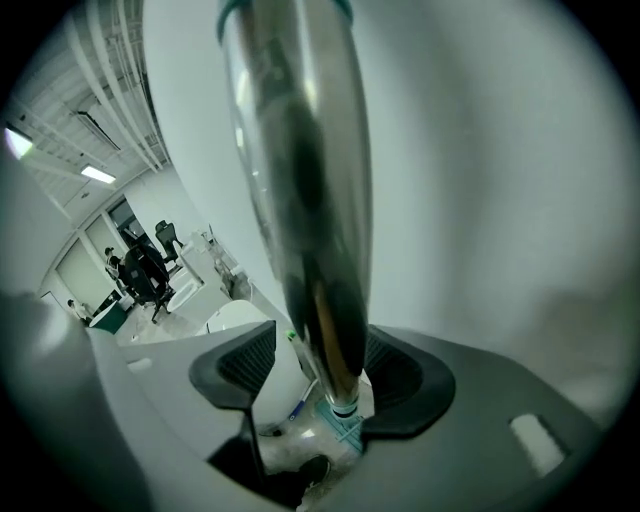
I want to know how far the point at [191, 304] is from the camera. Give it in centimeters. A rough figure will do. Its depth is about 97cm.
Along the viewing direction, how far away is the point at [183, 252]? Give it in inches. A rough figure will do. It's about 35in away.
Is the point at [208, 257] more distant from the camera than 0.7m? yes
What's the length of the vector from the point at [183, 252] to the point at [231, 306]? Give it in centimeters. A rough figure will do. Somewhere around 76cm.
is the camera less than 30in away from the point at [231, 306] yes
